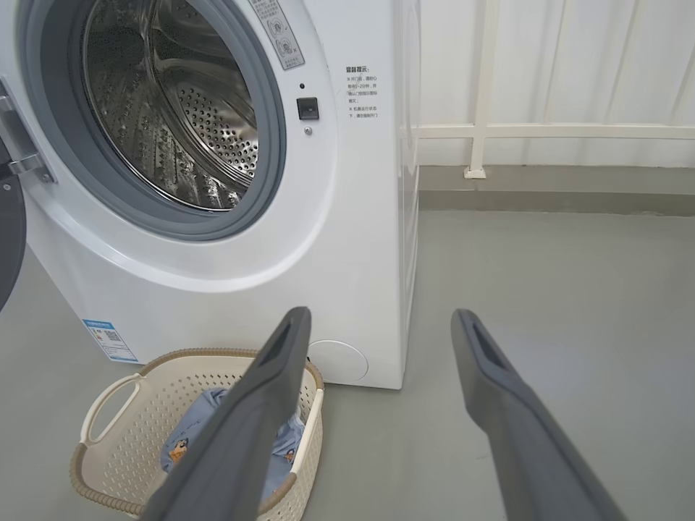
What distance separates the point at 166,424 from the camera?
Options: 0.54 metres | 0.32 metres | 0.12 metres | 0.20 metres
0.54 metres
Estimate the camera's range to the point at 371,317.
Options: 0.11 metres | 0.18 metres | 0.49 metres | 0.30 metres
0.49 metres
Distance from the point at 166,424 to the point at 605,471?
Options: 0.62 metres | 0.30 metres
0.62 metres
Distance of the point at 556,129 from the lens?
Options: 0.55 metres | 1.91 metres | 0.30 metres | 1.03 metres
1.03 metres
